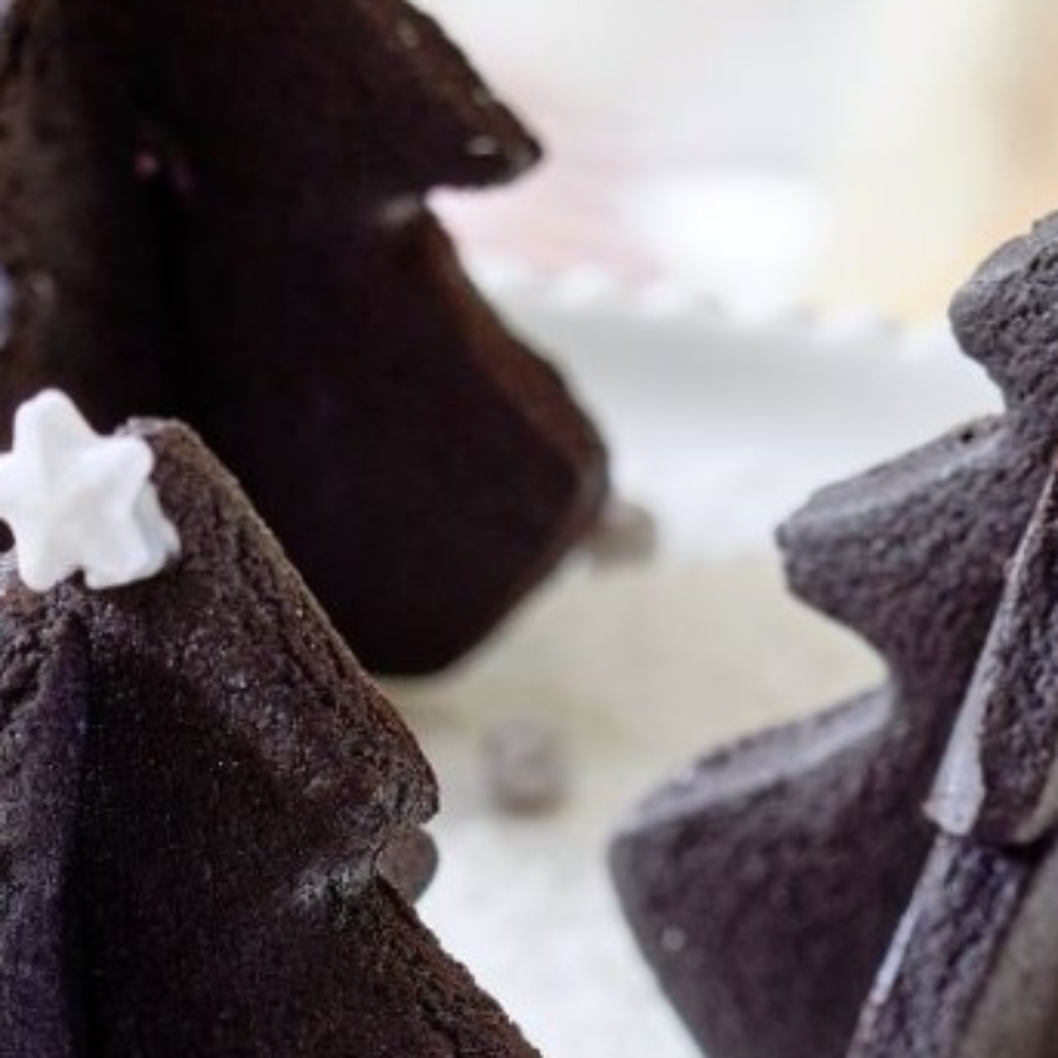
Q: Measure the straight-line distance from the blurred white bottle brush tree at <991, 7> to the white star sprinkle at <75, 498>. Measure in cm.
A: 37.1 centimetres
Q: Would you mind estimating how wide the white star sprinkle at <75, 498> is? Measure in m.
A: 0.012 metres
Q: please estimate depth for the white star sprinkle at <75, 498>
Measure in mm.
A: 404 millimetres
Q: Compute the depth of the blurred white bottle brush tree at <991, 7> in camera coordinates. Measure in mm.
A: 754 millimetres
